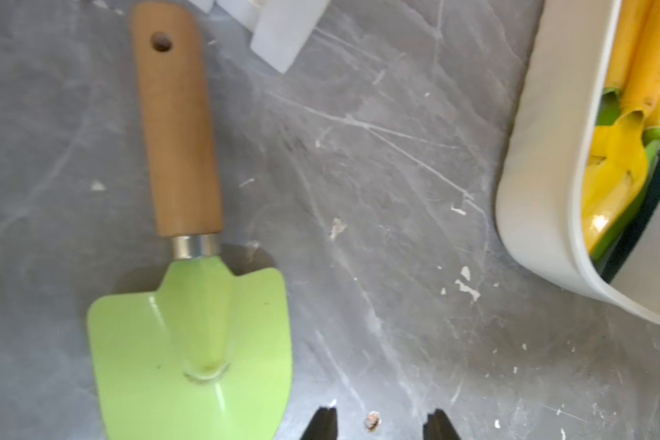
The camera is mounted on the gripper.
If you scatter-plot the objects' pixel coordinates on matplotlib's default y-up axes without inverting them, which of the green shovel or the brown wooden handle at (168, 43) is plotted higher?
the green shovel

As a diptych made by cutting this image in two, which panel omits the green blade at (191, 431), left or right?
right

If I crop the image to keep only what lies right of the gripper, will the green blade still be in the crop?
no

